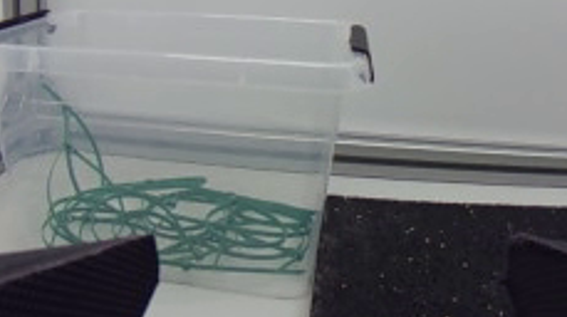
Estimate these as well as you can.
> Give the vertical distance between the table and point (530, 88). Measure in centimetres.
9.8 cm
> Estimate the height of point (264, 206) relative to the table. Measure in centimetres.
7.4 cm
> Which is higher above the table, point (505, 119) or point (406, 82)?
Point (406, 82)
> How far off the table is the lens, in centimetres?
24.2 cm
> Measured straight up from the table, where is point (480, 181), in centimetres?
0.0 cm
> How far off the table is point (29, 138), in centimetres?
10.5 cm
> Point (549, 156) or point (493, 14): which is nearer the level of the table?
Point (549, 156)
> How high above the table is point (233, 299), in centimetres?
0.0 cm
